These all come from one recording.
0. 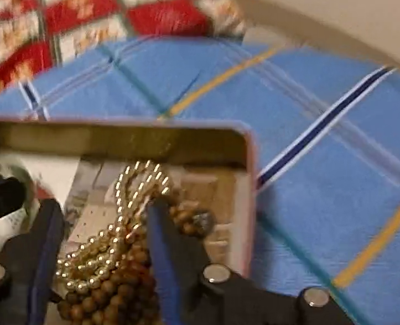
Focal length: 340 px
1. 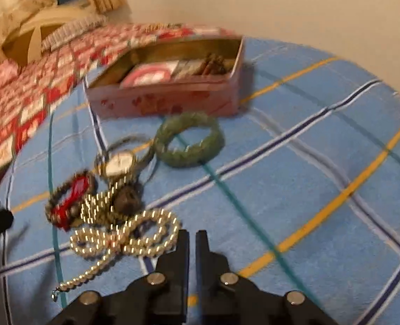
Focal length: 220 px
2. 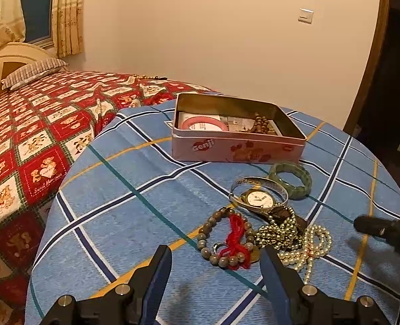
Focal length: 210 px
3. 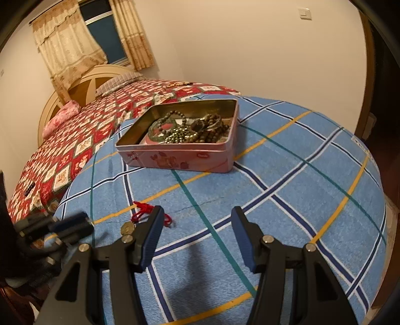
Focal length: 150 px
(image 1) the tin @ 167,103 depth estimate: 0.230 metres
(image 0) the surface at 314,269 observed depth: 0.167 metres
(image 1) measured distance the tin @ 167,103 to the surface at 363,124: 0.216 metres
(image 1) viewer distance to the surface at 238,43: 0.287 metres
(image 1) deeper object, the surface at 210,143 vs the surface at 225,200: the surface at 210,143
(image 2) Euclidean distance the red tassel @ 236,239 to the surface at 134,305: 0.128 metres
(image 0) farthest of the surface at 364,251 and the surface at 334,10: the surface at 334,10
